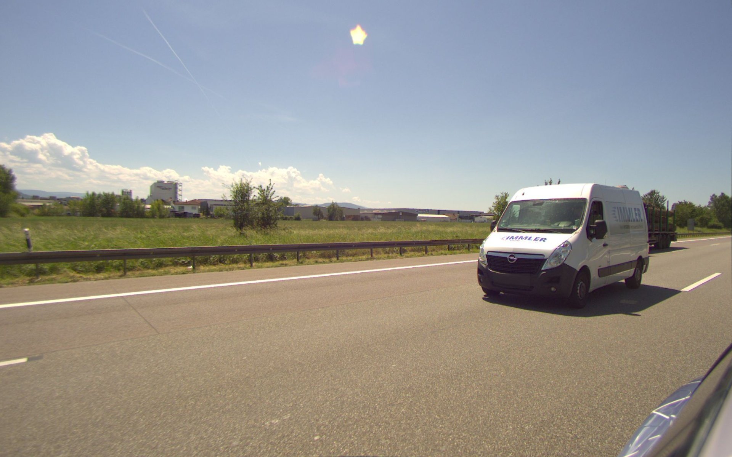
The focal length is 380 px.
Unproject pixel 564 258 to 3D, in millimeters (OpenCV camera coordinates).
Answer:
(3764, 612, 7023)

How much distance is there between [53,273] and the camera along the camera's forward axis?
1058 centimetres

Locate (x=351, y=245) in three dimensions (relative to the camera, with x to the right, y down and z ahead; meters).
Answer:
(-0.42, 0.88, 16.59)

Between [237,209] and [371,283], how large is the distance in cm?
1272

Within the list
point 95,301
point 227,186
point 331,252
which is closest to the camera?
point 95,301

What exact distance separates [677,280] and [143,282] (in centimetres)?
1418

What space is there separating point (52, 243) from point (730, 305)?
18335 mm

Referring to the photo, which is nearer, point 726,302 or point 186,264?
point 726,302

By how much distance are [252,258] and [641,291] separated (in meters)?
11.7

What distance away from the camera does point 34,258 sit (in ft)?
32.0

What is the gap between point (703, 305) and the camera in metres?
7.10

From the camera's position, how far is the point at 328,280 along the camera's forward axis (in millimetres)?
10045

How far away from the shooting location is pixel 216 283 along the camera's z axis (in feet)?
32.4

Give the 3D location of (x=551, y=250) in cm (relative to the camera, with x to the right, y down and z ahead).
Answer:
(356, 47, 706)

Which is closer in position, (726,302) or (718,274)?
(726,302)

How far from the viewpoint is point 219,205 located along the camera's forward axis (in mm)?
19986

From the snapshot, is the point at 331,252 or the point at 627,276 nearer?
the point at 627,276

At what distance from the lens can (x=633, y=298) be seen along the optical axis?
7797 millimetres

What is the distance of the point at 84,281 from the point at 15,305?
258 centimetres

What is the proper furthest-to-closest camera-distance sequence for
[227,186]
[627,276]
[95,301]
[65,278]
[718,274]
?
[227,186] > [718,274] > [65,278] > [627,276] > [95,301]

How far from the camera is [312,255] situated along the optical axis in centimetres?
1751

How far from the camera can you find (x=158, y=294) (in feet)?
26.4

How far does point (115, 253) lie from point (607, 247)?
12.6 metres
